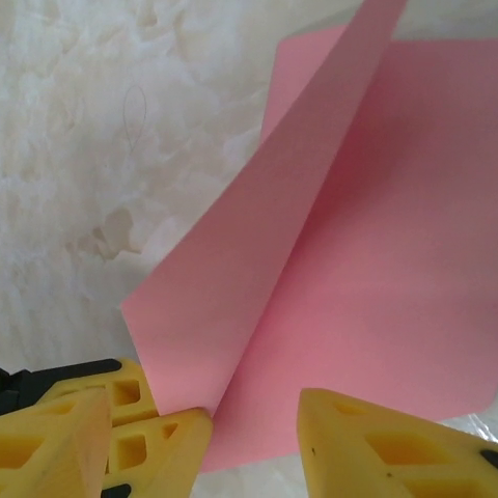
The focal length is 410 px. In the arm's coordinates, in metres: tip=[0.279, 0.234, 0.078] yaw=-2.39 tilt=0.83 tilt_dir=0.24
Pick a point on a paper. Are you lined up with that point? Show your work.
Paper: pixel (396, 306)
Going straight down, the gripper lands at: (336, 342)
Error right in the image: about 0.020 m
Error up in the image: about 0.016 m
Image right, in the arm's axes = (cos(yaw), sin(yaw)) = (cos(-2.39), sin(-2.39)) = (-0.731, -0.683)
Image up, in the arm's axes = (-sin(yaw), cos(yaw)) = (0.683, -0.731)
Move = error right * image right + error up * image up = 0.020 * (-0.731, -0.683) + 0.016 * (0.683, -0.731) = (-0.004, -0.025) m
New position = tip + move = (0.279, 0.234) + (-0.004, -0.025) = (0.275, 0.209) m
Distance to move = sqrt((-0.004)^2 + (-0.025)^2) = 0.025 m
Lined up (within 0.02 m)? 0.025 >= 0.02, so no
